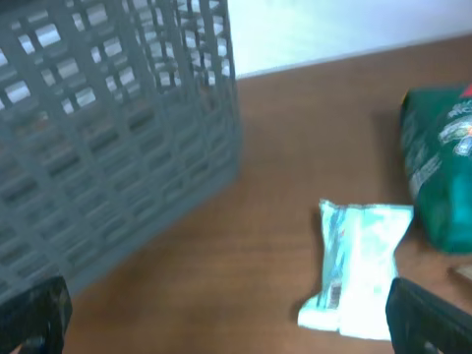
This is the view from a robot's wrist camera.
[INFO] measured fingertip distance to the green packet seen at x=364, y=229: 214 mm
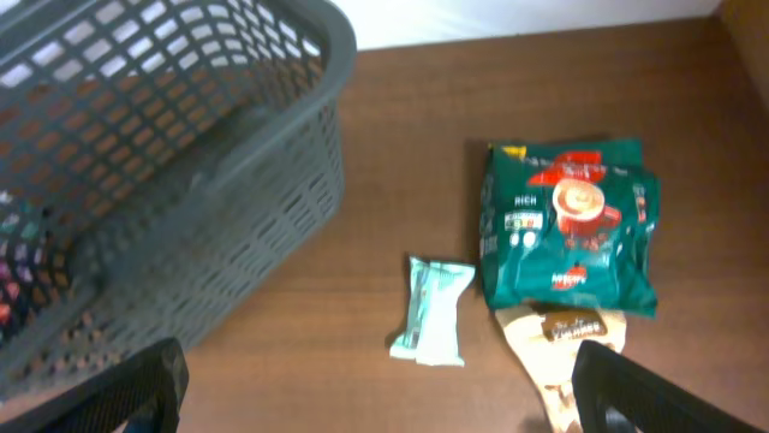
[INFO] measured fingertip distance to the green packet seen at x=570, y=214: 410 mm
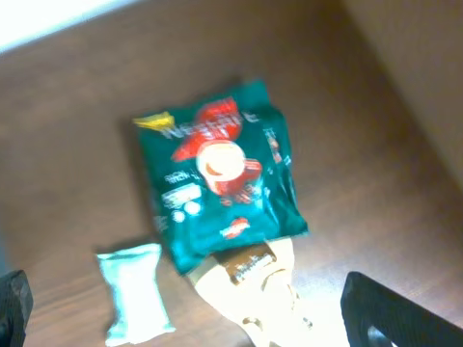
[INFO] measured fingertip distance to the green packet seen at x=214, y=143: 318 mm
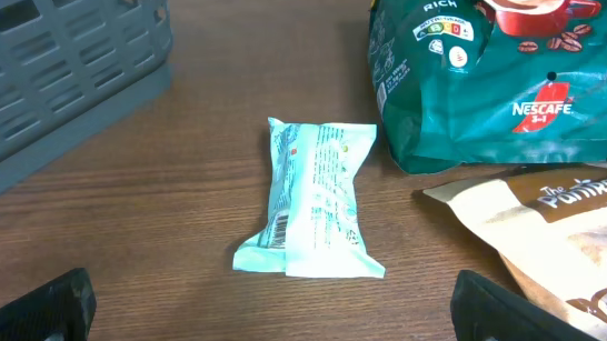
[INFO] measured fingertip distance to the green packet seen at x=500, y=58: 245 mm
